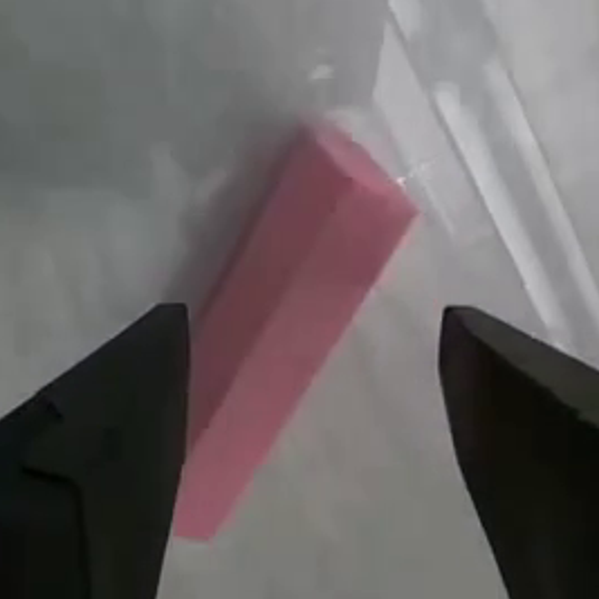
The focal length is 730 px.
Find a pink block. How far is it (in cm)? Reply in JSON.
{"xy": [321, 241], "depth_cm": 12.0}
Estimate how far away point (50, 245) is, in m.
0.133
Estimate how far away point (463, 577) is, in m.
0.200
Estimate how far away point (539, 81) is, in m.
0.139
